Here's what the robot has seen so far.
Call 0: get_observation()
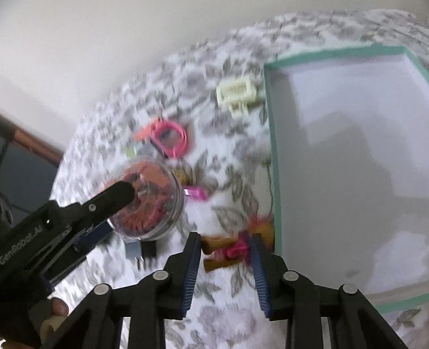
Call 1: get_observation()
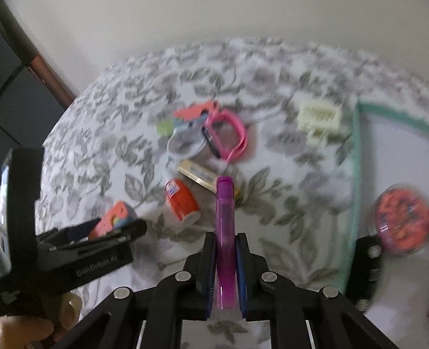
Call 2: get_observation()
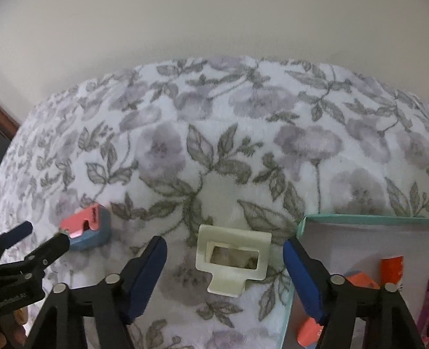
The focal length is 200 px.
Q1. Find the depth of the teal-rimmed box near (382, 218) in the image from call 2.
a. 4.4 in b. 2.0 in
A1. a

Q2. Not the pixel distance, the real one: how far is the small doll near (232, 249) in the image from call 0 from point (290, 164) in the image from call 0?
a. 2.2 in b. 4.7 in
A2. b

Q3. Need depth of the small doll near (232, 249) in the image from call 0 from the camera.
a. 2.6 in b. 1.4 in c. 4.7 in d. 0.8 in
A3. c

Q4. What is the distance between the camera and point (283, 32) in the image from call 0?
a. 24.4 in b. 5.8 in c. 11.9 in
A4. c

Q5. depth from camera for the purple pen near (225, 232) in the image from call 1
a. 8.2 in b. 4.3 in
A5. b

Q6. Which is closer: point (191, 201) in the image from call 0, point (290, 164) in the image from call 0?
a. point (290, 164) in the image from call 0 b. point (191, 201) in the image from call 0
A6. a

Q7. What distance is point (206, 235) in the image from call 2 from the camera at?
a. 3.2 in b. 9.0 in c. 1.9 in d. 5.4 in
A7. d

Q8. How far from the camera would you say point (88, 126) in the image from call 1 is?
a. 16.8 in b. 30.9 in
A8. a

